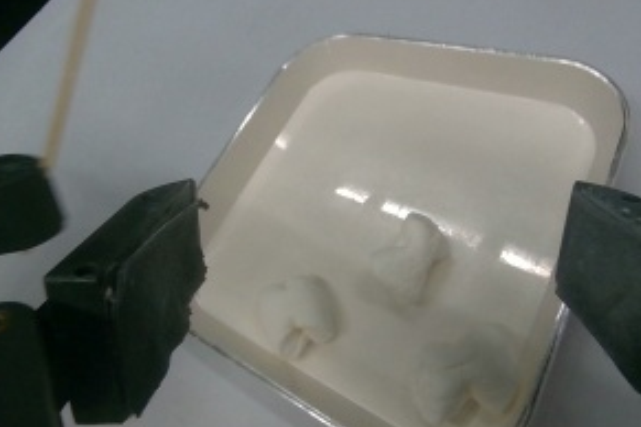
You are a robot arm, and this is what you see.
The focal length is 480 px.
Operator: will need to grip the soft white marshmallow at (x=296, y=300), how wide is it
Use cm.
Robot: About 2.7 cm.
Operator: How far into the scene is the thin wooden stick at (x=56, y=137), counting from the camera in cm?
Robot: About 31.0 cm.
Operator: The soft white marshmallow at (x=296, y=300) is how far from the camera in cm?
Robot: About 16.8 cm.
